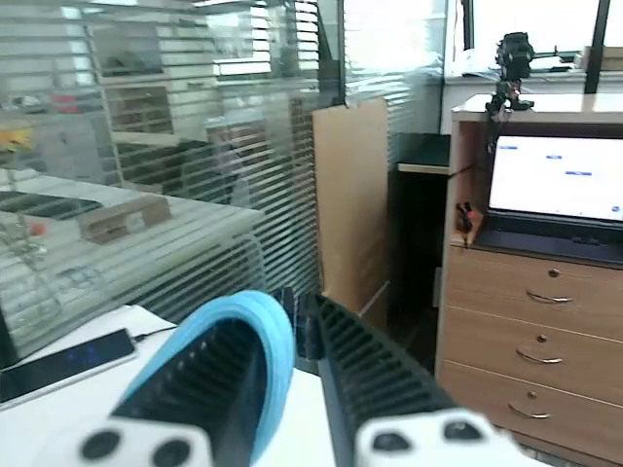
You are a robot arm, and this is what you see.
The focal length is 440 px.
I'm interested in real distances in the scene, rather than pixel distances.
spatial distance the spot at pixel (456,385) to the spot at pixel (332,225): 61 cm
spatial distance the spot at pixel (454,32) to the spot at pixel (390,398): 204 cm
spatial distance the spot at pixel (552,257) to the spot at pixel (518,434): 56 cm
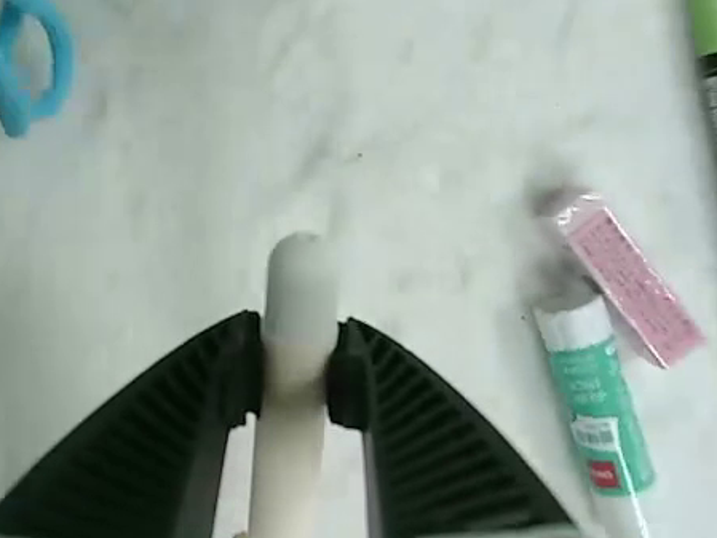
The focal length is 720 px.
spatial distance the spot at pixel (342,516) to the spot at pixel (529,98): 14 cm
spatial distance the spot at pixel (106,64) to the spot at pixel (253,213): 6 cm
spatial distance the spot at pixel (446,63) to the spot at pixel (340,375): 12 cm
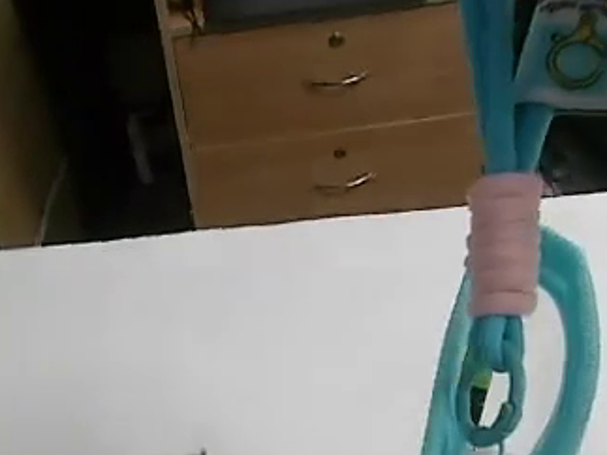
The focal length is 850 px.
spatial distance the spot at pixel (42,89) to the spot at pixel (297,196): 57 cm
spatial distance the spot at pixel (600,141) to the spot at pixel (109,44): 111 cm
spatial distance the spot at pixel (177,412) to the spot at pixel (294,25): 92 cm
